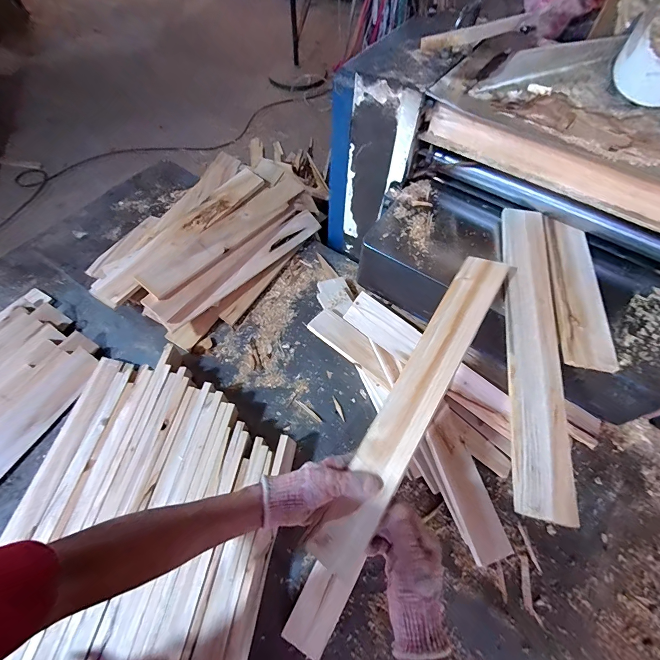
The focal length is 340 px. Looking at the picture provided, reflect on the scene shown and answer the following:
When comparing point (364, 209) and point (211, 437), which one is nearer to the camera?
point (211, 437)

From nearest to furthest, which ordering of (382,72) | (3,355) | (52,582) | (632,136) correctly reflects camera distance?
(52,582) < (632,136) < (382,72) < (3,355)

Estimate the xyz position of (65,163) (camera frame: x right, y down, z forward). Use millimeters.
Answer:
(-1611, -1010, 2055)

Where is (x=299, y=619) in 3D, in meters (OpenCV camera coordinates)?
(-0.048, 0.452, 0.528)

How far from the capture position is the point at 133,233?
3.052 ft

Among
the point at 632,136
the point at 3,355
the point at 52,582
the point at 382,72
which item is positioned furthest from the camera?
the point at 3,355

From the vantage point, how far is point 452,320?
0.522m

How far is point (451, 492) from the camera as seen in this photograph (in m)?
0.582

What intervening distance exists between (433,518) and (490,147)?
2.130 feet

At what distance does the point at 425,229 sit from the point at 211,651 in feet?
2.419

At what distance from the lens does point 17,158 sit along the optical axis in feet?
6.734

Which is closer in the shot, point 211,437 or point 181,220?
point 211,437

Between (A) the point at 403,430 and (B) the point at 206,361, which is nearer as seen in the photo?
(A) the point at 403,430

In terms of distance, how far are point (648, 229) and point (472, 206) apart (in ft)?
0.887

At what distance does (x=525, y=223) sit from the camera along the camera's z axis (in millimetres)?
607

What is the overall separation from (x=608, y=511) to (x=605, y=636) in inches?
7.69

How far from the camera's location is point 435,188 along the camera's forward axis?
27.18 inches

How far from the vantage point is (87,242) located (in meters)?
0.941

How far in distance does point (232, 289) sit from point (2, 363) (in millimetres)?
492

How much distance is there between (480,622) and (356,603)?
20.2cm

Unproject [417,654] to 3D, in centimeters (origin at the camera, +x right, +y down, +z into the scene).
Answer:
(9.1, 33.5, 34.8)

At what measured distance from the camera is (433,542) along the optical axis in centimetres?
40.9

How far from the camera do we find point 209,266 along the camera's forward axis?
76.9cm
